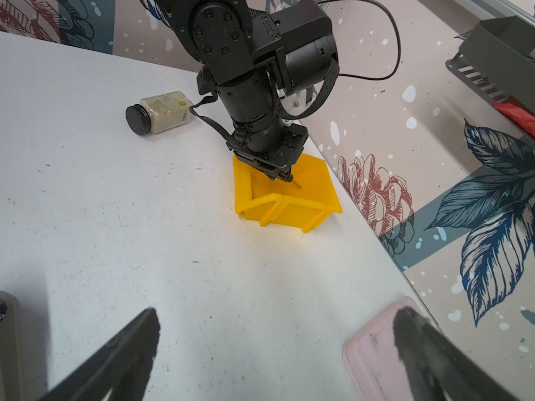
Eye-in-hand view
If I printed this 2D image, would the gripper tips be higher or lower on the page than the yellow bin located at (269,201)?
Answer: The gripper tips are lower in the 2D image.
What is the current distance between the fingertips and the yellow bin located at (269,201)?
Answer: Looks like 27.2 cm.
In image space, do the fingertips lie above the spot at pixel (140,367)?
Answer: Yes.
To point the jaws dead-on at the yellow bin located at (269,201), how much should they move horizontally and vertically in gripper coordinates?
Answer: Move the gripper 1.0 cm to the left and 10.3 cm down.
